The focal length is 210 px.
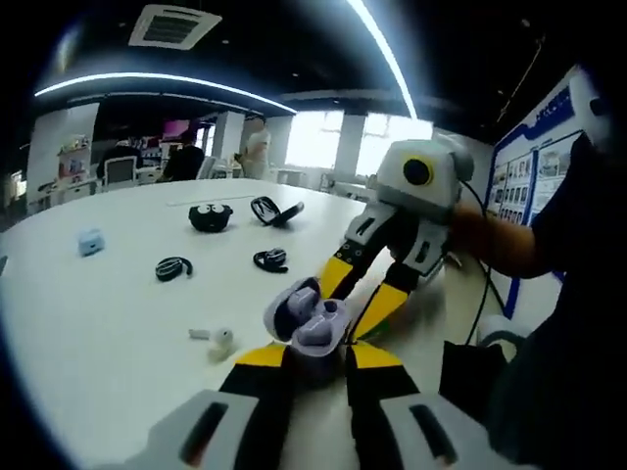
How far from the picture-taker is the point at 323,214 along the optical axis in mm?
515

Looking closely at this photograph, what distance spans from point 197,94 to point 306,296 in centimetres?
571.6

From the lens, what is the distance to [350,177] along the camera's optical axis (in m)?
4.574

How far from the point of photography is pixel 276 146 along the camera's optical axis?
5480 mm

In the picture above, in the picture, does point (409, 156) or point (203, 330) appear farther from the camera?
point (409, 156)

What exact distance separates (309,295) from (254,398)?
0.058m

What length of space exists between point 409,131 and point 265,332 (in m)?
4.972

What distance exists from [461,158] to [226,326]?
0.238 metres

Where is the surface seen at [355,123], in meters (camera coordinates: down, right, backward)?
(-2.912, 0.870, -4.226)

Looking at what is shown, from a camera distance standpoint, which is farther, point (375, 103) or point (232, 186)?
point (375, 103)

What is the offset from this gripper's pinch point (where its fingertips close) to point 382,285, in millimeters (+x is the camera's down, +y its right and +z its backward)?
(-25, 46, -9)

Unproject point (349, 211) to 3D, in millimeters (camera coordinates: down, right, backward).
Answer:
(-110, 95, -623)

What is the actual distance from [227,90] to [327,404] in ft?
17.663

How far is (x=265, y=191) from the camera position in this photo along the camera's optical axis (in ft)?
2.413

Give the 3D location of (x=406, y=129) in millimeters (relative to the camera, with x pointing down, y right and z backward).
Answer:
(-2634, 1971, -3811)

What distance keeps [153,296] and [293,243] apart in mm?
210

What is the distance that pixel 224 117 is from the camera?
487.8cm

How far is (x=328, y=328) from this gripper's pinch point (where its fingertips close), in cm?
3.6

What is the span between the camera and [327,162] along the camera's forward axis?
4.826 metres

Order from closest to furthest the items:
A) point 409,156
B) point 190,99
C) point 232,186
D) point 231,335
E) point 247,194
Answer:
point 231,335 < point 409,156 < point 247,194 < point 232,186 < point 190,99

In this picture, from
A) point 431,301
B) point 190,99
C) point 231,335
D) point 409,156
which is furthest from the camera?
point 190,99

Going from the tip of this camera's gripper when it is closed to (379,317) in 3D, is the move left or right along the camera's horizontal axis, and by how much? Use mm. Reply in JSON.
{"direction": "right", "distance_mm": 40}

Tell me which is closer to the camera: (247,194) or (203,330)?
(203,330)

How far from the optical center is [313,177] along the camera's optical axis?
498.2 centimetres

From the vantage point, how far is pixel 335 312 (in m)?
0.106

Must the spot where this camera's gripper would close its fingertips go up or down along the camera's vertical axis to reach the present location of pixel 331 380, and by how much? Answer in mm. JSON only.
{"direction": "down", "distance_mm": 31}

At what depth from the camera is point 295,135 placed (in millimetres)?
5136
